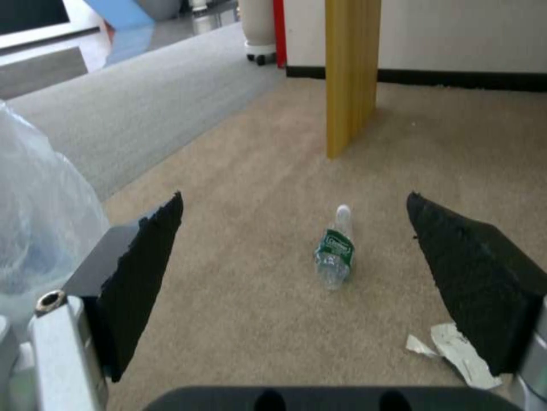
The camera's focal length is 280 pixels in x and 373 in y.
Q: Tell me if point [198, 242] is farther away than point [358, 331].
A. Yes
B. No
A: A
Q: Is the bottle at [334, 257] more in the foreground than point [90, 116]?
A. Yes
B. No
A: A
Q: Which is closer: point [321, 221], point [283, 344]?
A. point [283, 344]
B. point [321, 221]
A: A
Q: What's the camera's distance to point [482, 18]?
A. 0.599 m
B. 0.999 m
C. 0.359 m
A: B
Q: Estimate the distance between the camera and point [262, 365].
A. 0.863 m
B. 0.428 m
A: B
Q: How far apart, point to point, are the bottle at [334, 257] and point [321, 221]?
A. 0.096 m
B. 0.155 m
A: B
